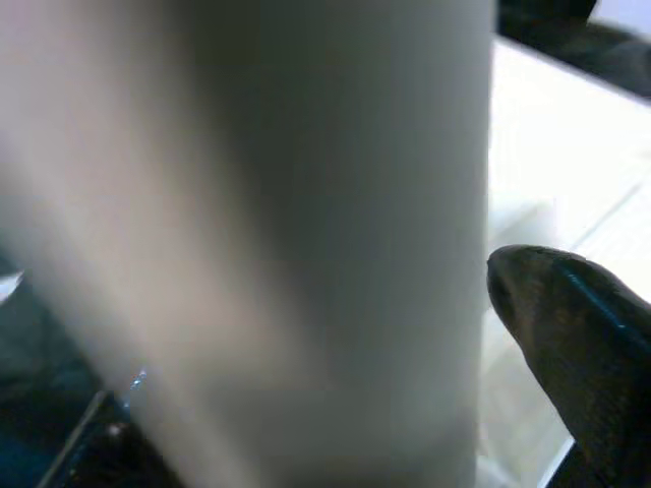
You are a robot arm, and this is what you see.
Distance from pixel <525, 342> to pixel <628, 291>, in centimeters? Around 2.0 cm.
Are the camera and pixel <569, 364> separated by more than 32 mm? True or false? True.
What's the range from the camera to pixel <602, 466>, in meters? Around 0.063 m.
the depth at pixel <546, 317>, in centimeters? Around 7.6 cm.
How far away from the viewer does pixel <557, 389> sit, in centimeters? Around 7.2 cm.
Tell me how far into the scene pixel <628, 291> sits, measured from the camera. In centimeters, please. Around 6.9 cm.
